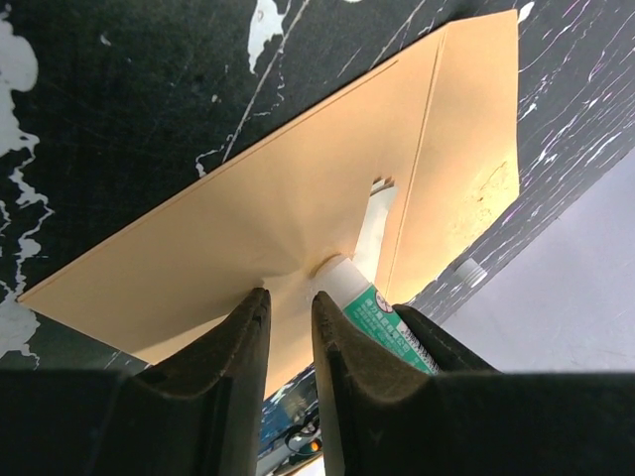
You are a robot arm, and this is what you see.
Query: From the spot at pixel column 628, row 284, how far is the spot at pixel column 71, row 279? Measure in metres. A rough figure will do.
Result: It's about 0.77 metres.
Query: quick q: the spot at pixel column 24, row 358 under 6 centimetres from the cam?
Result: nope
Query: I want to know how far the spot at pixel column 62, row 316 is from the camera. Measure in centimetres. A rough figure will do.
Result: Roughly 9 centimetres.
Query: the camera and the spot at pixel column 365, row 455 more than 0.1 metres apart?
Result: nope
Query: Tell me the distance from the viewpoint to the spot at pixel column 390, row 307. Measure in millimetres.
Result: 163 millimetres.
